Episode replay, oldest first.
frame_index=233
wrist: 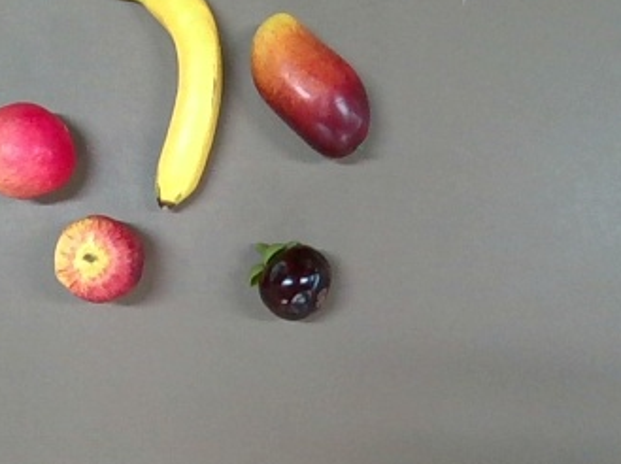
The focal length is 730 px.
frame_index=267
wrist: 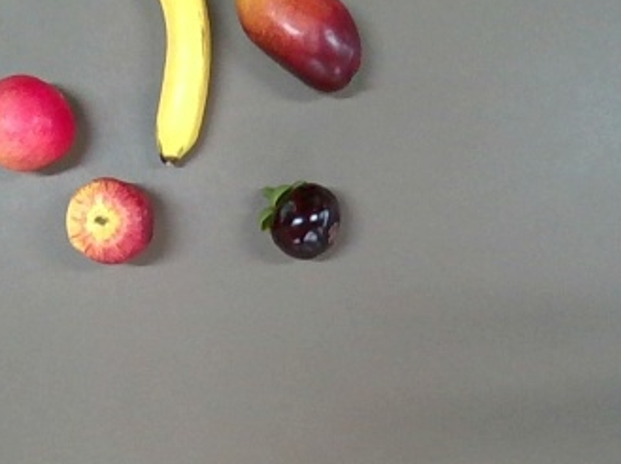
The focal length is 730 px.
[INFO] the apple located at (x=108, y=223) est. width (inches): 2.7
